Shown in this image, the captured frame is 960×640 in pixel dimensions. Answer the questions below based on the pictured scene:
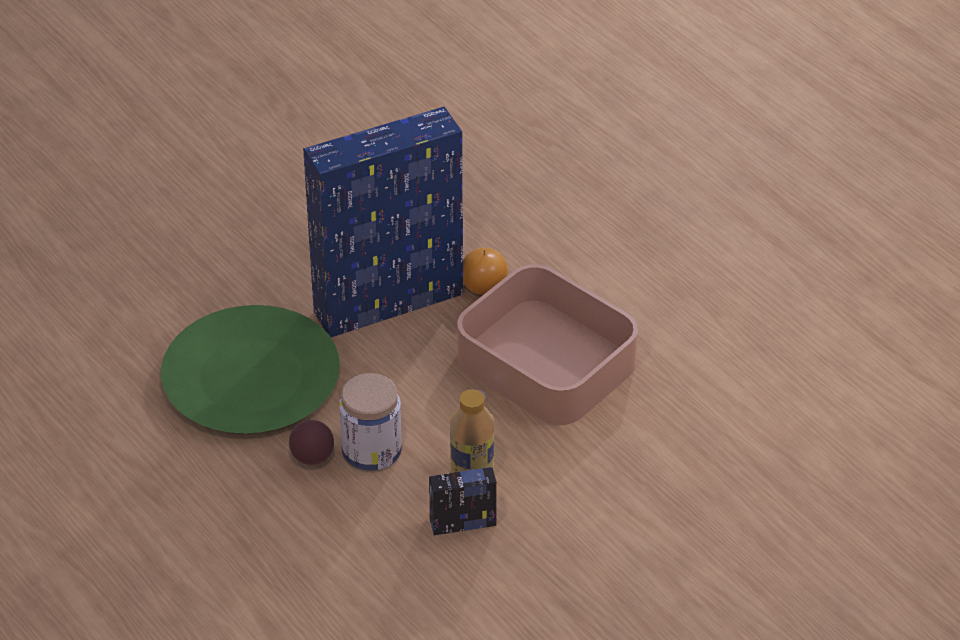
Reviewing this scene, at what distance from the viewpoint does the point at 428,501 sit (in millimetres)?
3003

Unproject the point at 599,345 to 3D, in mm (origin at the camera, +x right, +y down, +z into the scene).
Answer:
(157, 34, 3192)

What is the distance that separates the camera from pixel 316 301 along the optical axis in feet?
10.524

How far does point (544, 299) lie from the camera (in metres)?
3.246

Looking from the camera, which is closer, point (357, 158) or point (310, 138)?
point (357, 158)

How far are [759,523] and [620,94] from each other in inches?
32.95

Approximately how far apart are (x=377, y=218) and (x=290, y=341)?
0.718 ft

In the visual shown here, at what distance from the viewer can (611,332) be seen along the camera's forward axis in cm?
318.5

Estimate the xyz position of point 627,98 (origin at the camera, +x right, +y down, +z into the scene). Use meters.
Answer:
(0.217, -0.325, 3.558)

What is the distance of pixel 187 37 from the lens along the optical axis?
144.00 inches

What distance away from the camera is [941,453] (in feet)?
10.047

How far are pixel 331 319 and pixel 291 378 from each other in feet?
0.321

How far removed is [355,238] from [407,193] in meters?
0.089

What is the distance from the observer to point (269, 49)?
3638 mm

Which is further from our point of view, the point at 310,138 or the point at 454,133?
the point at 310,138

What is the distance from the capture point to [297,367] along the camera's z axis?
316.1cm

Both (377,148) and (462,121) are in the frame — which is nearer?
(377,148)

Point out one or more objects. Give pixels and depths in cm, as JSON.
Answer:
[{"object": "box", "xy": [385, 220], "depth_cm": 310.5}, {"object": "plate", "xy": [250, 369], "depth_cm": 315.8}]
